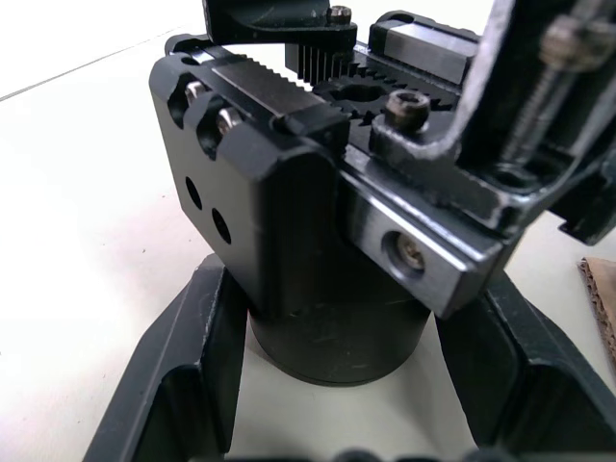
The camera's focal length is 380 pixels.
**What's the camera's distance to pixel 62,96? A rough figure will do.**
Approx. 19 centimeters.

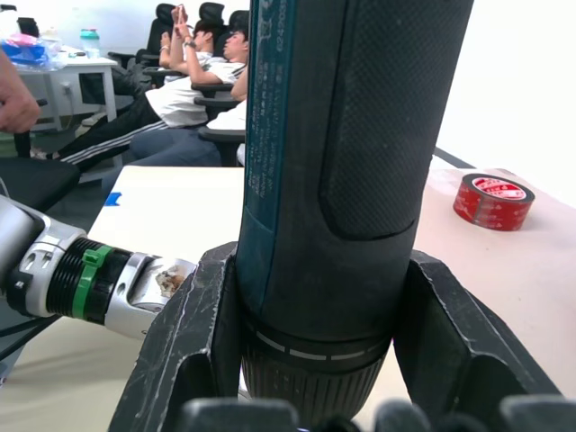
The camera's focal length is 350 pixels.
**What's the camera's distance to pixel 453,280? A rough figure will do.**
Approx. 7 centimeters.

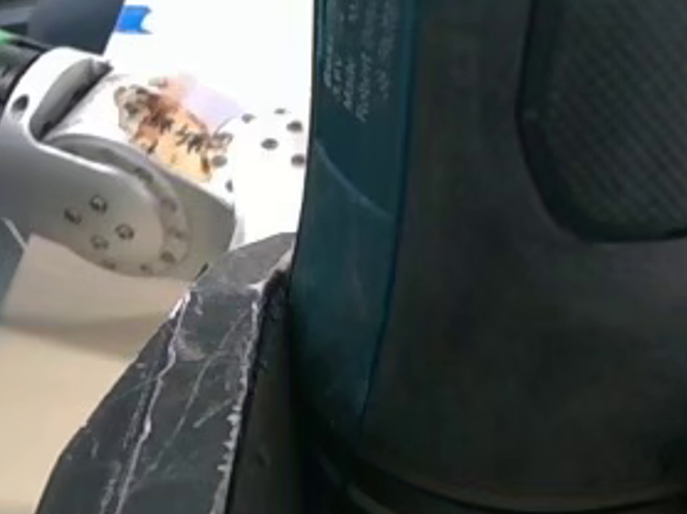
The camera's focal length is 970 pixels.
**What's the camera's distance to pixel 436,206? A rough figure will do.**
Approx. 6 centimeters.

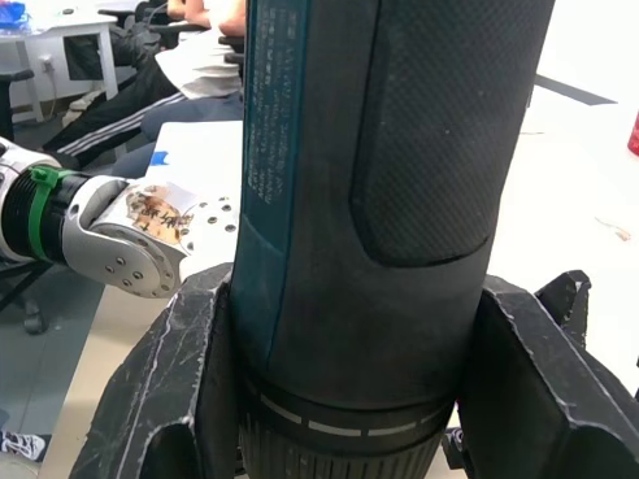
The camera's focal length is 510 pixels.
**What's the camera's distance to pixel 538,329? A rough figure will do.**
Approx. 7 centimeters.

